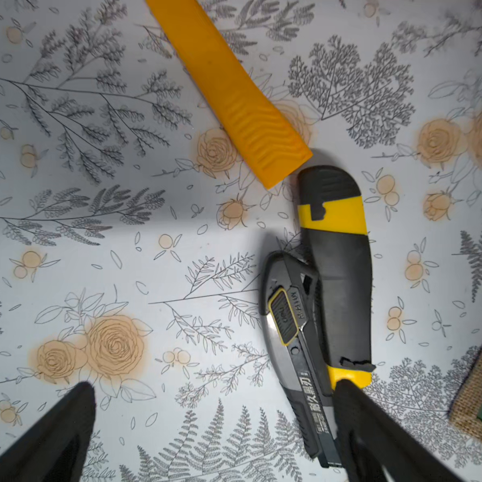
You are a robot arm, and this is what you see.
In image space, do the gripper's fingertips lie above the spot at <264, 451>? Yes.
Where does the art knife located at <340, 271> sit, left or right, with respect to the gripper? Right.
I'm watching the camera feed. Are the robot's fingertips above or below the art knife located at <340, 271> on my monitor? Below.
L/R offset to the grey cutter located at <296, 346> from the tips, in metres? Right: 0.054 m.
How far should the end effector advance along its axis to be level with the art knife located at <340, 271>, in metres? About 0.080 m.
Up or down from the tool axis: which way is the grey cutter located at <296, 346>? Down.
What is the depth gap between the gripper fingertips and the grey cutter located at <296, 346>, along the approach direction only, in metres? About 0.062 m.
